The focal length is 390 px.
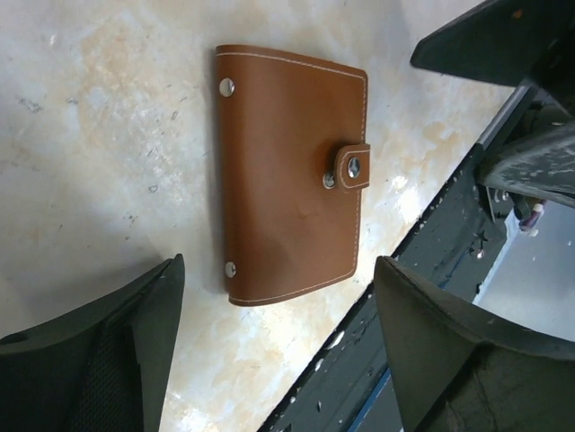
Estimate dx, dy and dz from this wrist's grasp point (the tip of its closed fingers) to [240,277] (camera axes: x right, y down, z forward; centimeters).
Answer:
(-1.6, 0.7, 1.4)

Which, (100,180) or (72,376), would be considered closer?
(72,376)

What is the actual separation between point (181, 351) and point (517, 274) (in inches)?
15.30

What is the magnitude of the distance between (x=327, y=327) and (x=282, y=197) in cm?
9.6

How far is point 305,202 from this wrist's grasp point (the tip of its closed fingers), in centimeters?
3.9

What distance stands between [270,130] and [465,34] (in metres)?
0.104

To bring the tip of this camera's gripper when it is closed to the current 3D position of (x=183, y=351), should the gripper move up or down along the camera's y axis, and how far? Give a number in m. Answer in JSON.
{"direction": "down", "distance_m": 0.038}

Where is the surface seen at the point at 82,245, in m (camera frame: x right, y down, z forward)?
(-0.070, 0.010, 0.130)

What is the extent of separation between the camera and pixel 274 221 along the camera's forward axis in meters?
0.167

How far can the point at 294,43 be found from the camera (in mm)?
180

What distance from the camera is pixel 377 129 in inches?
9.12

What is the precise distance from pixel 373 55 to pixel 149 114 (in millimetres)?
138

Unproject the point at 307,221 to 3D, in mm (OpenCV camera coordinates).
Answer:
(9, 3, 179)

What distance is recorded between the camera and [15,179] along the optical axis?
11.5 cm

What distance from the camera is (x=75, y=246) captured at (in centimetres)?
12.9

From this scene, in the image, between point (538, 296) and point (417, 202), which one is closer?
point (417, 202)

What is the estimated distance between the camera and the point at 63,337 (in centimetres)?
7.2

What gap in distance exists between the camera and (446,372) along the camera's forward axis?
85mm

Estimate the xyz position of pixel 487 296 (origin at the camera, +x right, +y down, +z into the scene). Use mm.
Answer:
(189, 76, 369)

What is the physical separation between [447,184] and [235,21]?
0.211m

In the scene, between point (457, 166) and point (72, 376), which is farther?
point (457, 166)

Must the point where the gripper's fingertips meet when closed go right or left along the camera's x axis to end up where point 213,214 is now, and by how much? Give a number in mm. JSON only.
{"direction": "left", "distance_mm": 28}

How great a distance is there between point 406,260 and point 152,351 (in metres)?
0.201

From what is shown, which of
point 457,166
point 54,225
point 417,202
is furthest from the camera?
point 457,166

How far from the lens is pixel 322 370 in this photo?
0.740 ft

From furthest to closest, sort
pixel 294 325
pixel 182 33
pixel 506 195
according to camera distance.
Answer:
pixel 506 195, pixel 294 325, pixel 182 33

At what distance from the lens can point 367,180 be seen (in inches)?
7.89
